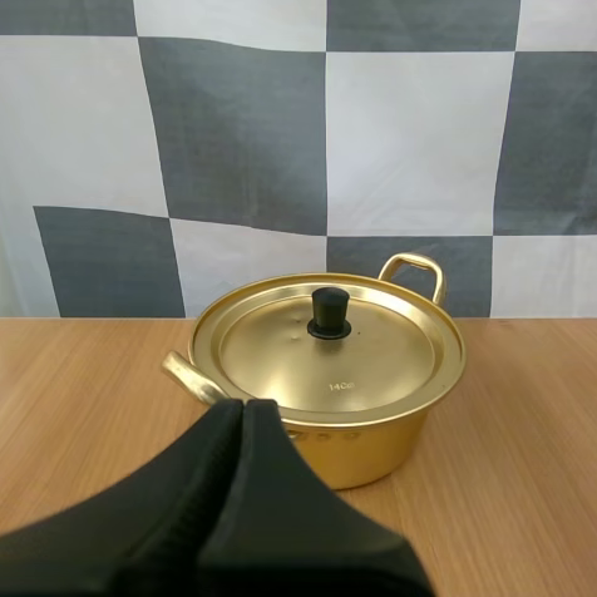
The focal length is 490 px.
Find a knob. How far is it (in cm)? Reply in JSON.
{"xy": [329, 324], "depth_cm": 29.7}
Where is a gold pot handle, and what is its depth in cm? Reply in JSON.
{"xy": [412, 258], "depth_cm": 36.5}
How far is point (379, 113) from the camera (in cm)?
42.4
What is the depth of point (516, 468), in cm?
30.1
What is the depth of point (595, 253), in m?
0.458
